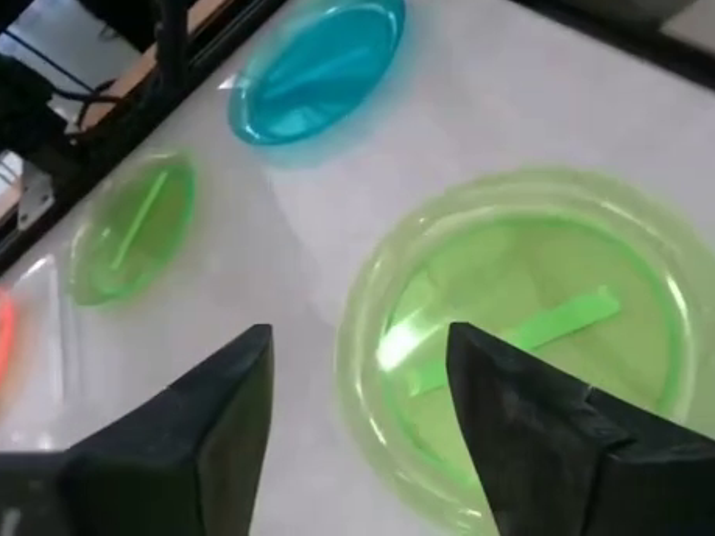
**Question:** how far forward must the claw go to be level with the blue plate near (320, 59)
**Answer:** 31.4 cm.

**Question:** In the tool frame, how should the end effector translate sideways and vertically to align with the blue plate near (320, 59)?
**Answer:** 1.4 cm to the left / 6.8 cm up.

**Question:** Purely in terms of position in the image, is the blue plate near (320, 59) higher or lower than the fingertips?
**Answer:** Higher.

